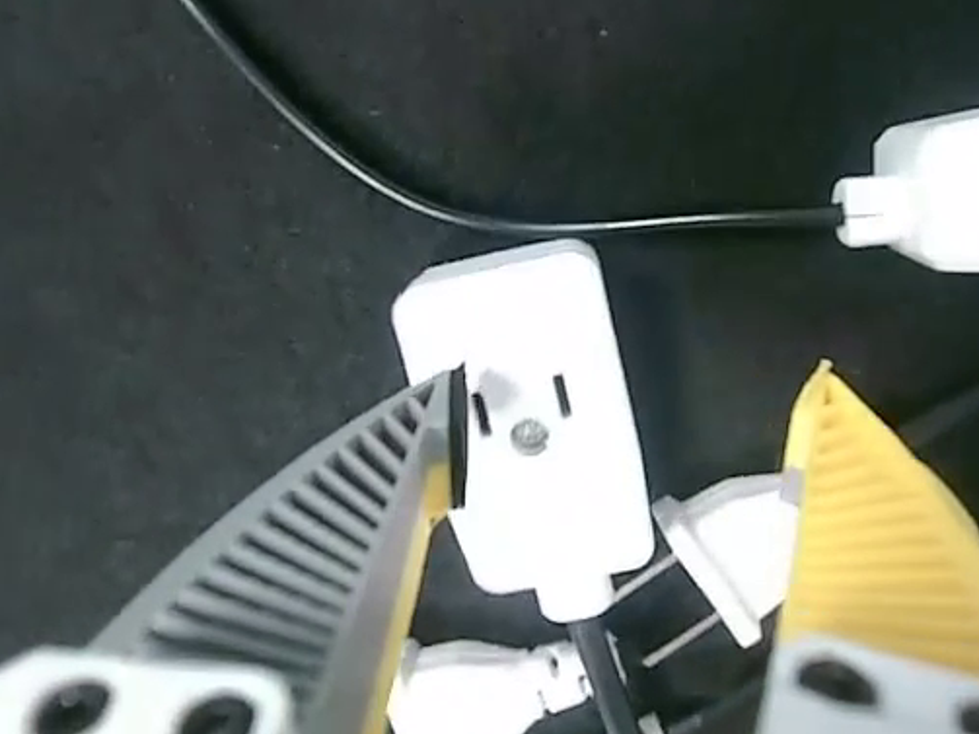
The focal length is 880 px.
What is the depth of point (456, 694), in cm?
14.3
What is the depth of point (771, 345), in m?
0.137
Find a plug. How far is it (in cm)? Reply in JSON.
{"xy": [553, 520], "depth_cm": 12.5}
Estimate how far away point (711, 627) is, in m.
0.145
